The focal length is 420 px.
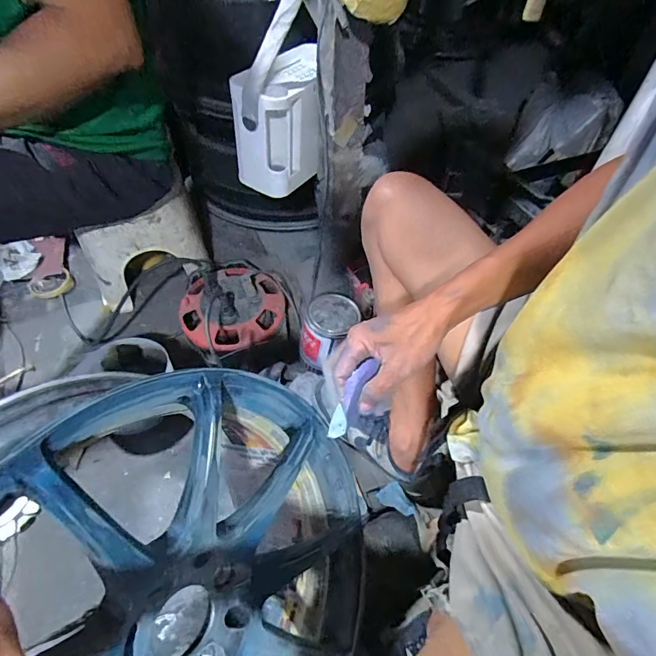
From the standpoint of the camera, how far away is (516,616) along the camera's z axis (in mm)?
332

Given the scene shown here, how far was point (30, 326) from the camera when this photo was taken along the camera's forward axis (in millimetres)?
862

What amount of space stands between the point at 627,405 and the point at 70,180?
0.684 metres

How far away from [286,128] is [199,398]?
1.466ft

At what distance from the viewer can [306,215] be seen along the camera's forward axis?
105.5 centimetres

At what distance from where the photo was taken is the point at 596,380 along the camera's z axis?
0.822 ft

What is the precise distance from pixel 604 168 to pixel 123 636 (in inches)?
22.14

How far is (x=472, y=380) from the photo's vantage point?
0.518m

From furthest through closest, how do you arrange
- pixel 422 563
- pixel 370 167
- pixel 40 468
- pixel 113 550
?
pixel 370 167 → pixel 422 563 → pixel 113 550 → pixel 40 468

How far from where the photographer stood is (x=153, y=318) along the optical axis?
2.905ft

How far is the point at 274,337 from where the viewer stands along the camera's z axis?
795 millimetres

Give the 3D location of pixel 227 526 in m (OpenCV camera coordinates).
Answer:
(-0.095, 0.186, 0.396)

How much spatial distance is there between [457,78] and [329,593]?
1.482m

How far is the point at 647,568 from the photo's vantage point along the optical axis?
201mm

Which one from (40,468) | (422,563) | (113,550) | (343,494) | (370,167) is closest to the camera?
(40,468)

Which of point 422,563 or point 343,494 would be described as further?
point 422,563

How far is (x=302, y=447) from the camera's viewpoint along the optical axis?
44.0 cm

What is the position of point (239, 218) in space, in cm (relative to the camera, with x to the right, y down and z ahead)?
(-22.0, -27.3, 104.4)

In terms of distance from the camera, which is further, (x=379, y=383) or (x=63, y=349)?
(x=63, y=349)

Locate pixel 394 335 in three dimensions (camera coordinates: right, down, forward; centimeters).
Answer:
(6.4, 0.8, 40.7)

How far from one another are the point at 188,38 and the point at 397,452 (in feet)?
2.603

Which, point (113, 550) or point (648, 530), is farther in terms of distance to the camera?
point (113, 550)

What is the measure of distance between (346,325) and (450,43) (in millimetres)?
1117
